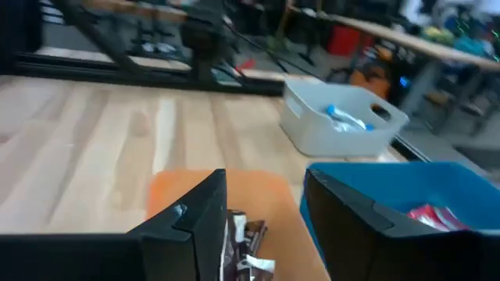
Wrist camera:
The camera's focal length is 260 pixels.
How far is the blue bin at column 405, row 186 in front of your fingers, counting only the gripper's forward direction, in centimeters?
21.1 cm
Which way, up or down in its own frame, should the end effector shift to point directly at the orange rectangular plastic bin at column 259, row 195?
Down
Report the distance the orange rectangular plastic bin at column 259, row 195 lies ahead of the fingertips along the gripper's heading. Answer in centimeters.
13.4 cm
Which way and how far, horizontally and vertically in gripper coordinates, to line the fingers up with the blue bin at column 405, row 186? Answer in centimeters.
Right: 20.6 cm, down: 12.9 cm
